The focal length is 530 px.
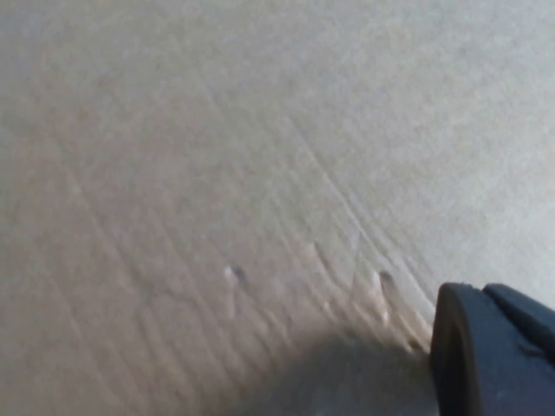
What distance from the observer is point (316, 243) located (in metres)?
0.087

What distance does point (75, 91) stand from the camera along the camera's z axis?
86 mm

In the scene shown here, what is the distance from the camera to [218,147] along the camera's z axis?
0.292 feet

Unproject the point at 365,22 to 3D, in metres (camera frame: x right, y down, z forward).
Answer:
(0.019, -0.041, 0.114)

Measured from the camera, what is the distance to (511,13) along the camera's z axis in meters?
0.131

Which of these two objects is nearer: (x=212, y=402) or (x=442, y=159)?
(x=212, y=402)

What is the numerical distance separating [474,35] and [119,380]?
0.106 m

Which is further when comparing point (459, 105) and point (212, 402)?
point (459, 105)

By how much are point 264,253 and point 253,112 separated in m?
0.027

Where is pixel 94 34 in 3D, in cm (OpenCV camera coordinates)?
(-3.2, -3.1, 9.2)

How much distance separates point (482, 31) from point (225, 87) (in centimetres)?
6.8

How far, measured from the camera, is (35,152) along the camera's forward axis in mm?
79

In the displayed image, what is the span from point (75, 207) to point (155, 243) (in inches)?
0.50

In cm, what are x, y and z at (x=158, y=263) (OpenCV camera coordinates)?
(-1.8, 0.7, 7.7)

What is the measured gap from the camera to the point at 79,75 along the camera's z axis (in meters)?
0.087

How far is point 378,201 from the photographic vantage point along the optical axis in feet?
0.311

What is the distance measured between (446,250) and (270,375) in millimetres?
40

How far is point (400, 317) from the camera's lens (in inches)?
3.39

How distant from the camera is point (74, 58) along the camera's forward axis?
8.8 centimetres

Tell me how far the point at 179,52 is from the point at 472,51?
6.7 centimetres

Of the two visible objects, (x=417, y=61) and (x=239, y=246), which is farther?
(x=417, y=61)
